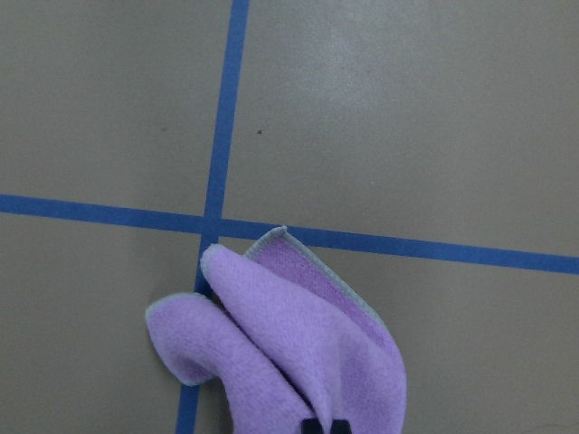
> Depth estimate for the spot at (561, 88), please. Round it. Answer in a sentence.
I'd say 10 inches.
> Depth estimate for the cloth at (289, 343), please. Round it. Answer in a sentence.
I'd say 7 inches.
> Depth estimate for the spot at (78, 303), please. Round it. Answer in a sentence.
I'd say 9 inches.
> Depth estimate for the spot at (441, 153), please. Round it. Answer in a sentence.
I'd say 10 inches.
